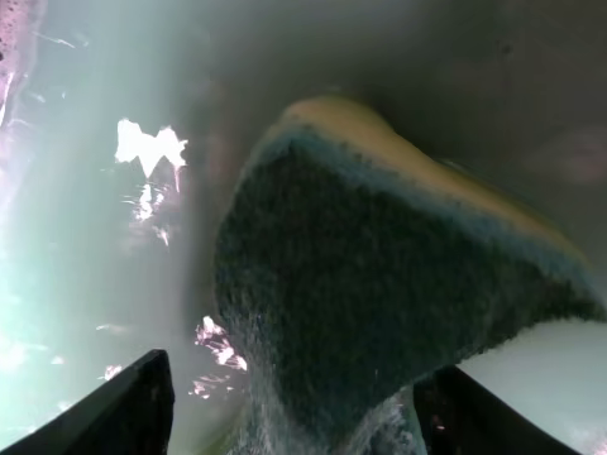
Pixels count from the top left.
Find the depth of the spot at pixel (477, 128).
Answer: 7.8 cm
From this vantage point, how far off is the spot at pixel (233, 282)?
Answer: 7.4 cm
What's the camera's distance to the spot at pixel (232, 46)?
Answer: 7.4 cm
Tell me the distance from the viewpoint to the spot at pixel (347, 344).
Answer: 6.6 cm
